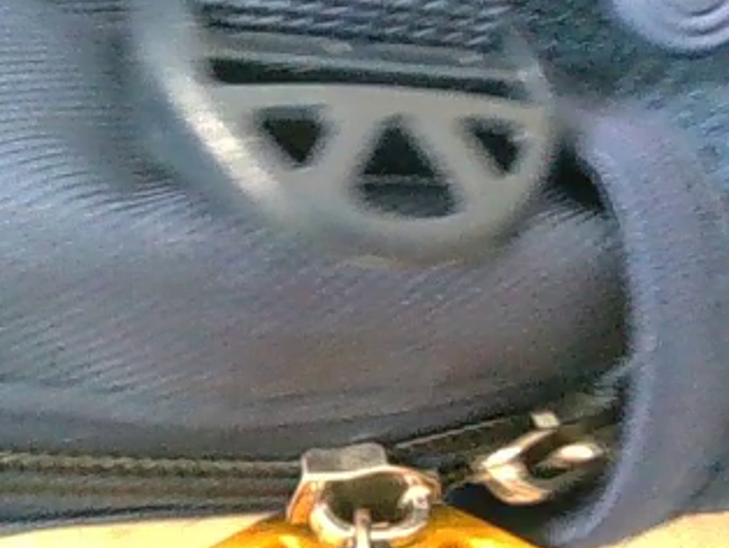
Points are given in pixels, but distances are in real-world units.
Input: Can you estimate how far point 205,293 is from point 600,251? Answer in a sentence.
Output: It comes to 3.9 centimetres.
Input: Can you estimate how far point 518,87 is from point 614,365? Answer in a sentence.
Output: It comes to 3.1 centimetres.
Input: Can you estimate how far point 556,354 is from point 279,219? Answer in a sentence.
Output: It comes to 3.1 centimetres.
